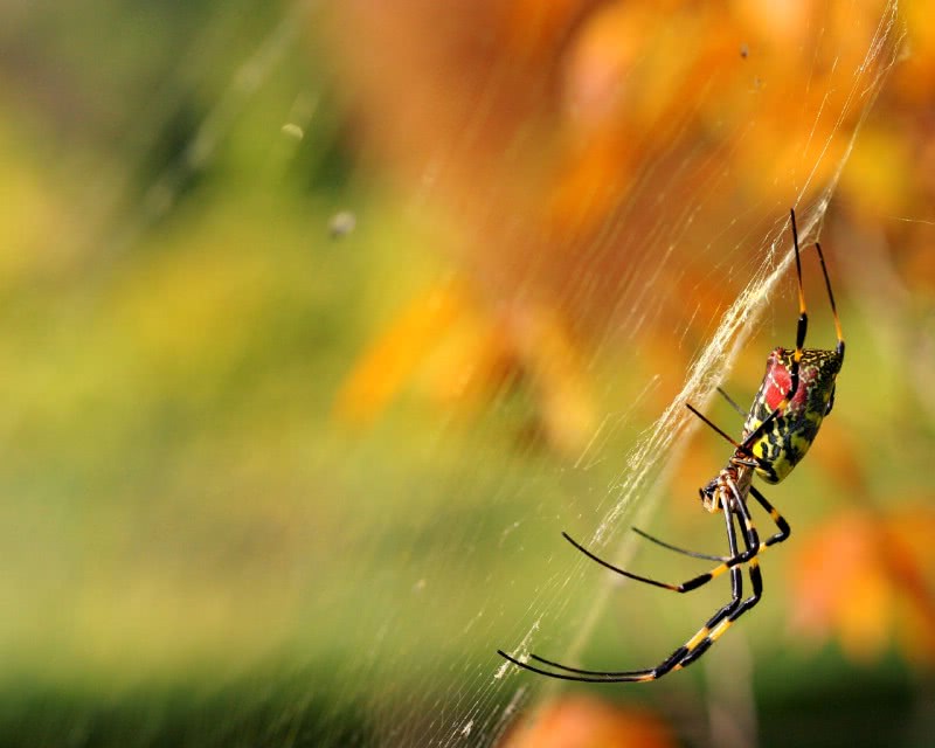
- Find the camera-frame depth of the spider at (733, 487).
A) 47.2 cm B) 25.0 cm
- B
